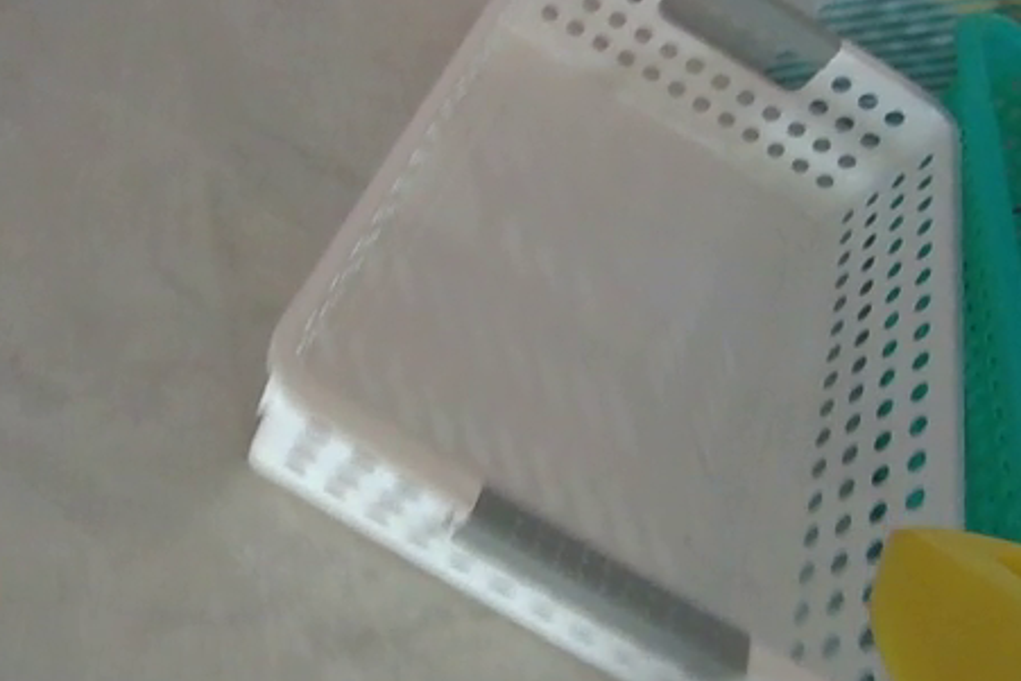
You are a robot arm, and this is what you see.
<question>The white basket: how wide? In centimeters, please. Answer in JSON.</question>
<answer>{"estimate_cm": 20.4}</answer>
<question>What's the range from the camera to the white basket? In centimeters, please. Answer in JSON.</question>
<answer>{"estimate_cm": 36.1}</answer>
